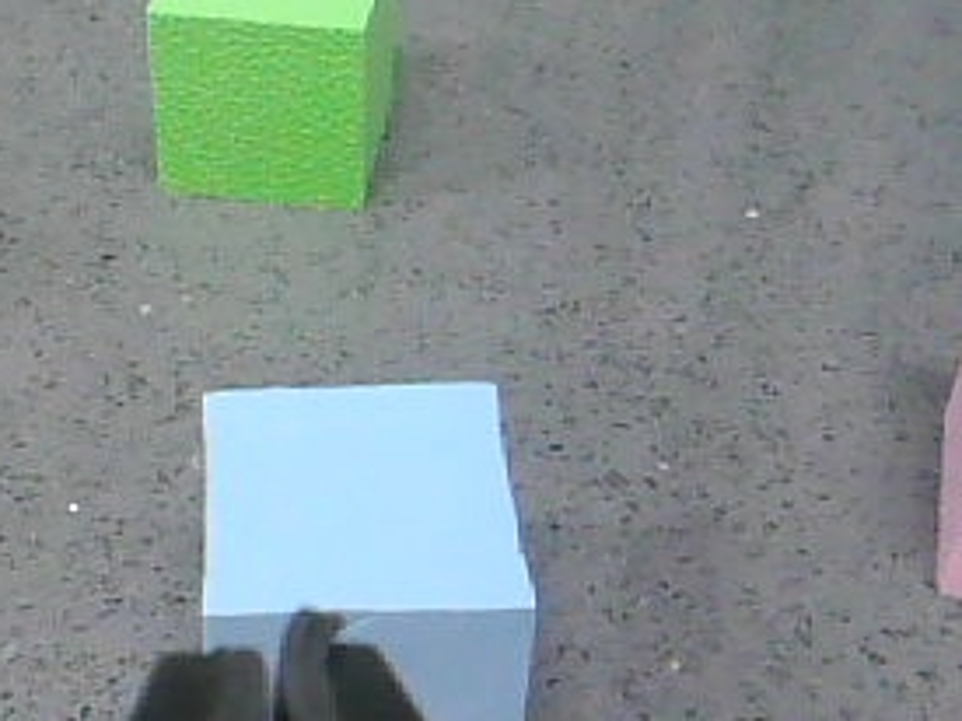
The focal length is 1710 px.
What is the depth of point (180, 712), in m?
0.107
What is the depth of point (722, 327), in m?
0.450
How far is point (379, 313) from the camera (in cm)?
45.7
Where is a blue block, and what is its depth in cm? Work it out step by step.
Position in the image: (358, 502)
Opposite edges: (204, 593), (533, 593)
Apparent span = 533 - 204 = 329 px
Real span ≈ 5.8 cm
Depth = focal length * real span / apparent span = 1710 * 5.8 / 329 = 30.1 cm
